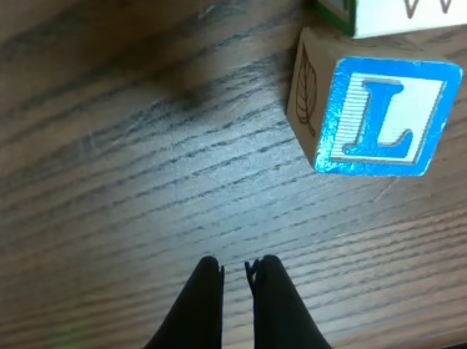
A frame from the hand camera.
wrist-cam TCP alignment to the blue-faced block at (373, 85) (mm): 32 right; 43 up
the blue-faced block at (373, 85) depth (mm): 88
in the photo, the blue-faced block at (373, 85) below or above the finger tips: above
